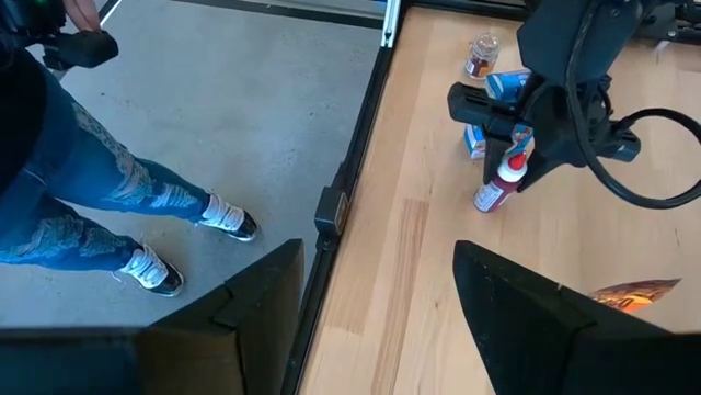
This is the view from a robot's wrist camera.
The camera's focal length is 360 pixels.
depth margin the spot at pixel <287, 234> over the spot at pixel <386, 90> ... 80.5 cm
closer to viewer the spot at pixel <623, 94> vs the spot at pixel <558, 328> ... The spot at pixel <558, 328>
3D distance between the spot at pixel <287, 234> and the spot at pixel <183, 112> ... 79.0 cm
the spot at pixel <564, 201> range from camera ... 46.0 cm
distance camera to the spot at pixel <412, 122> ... 52.5 cm
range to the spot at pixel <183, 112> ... 162.3 cm
